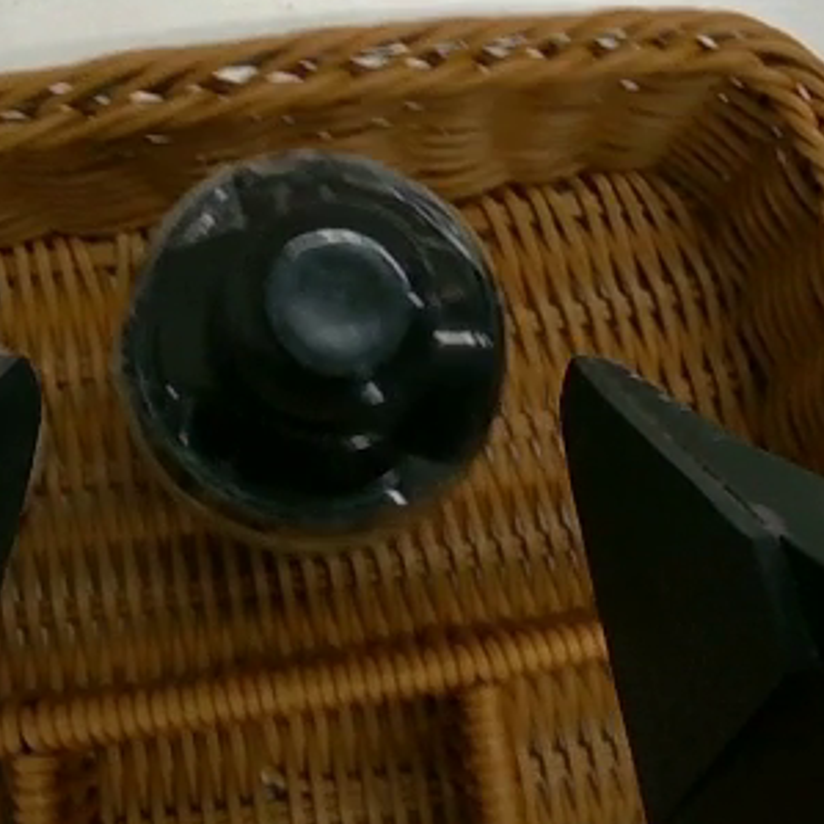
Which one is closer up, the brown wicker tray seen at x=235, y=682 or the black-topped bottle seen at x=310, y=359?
The black-topped bottle
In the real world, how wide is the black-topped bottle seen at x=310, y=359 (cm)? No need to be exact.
5 cm
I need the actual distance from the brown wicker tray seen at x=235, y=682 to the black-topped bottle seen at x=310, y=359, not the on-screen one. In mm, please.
88 mm
